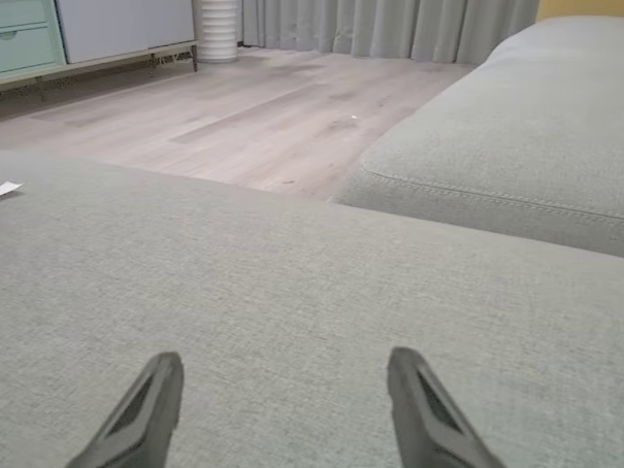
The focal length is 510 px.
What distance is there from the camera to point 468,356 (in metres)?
0.206

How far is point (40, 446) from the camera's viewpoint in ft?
0.520

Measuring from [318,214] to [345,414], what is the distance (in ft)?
0.667

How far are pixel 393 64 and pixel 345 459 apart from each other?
353.4cm

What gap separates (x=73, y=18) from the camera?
7.535 feet

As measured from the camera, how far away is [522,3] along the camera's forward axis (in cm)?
338.3

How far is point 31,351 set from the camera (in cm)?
20.4

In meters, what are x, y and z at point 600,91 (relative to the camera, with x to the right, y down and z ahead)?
(0.421, -0.205, 0.810)

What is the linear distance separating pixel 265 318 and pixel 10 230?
19.4cm

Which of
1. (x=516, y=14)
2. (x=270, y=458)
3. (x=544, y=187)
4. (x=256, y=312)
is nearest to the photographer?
(x=270, y=458)

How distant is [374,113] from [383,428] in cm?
221.4

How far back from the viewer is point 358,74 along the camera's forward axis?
312.5 cm

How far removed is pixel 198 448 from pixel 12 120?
2.376 m

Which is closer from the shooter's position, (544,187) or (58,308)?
(58,308)

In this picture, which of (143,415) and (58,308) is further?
(58,308)

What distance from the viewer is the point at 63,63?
2304 mm

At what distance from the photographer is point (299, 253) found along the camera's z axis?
29.1cm

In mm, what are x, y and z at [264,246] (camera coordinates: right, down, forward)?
(-28, 8, 298)

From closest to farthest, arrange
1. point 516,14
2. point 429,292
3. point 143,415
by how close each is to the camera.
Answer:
point 143,415 → point 429,292 → point 516,14

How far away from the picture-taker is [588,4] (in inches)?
96.86

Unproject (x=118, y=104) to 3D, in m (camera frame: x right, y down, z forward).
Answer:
(-0.881, -0.581, 2.374)

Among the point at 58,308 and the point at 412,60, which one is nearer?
the point at 58,308

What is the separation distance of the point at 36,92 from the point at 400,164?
8.384ft
